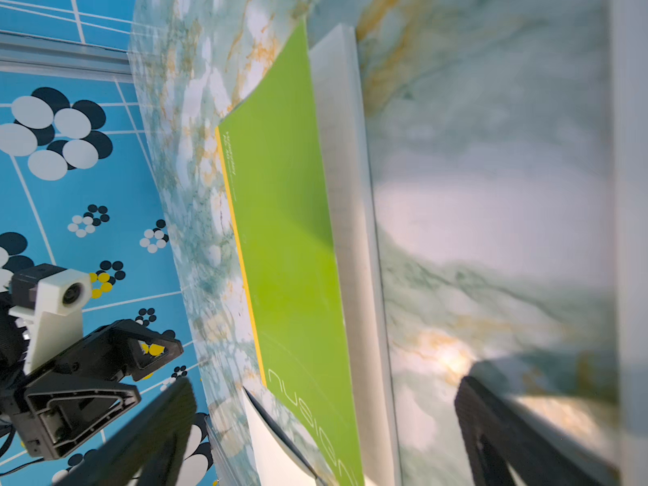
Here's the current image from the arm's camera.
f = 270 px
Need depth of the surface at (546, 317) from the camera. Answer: 8 centimeters.
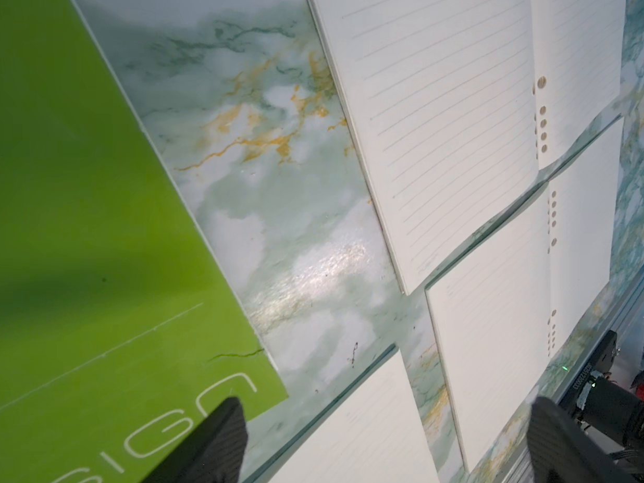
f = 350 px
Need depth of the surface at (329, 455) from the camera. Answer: 20 centimeters.
